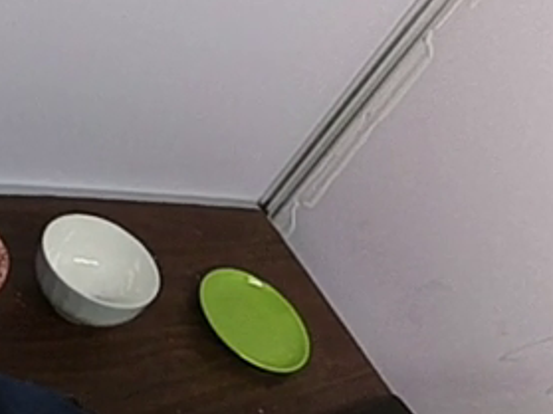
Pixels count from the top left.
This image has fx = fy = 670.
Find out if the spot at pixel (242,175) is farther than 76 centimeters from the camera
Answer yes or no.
yes

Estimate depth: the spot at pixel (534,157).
About 82.5 centimeters from the camera.

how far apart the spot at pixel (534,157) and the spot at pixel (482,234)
Approximately 12.4 centimeters.

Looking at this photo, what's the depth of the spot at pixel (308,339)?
82.8 centimeters.

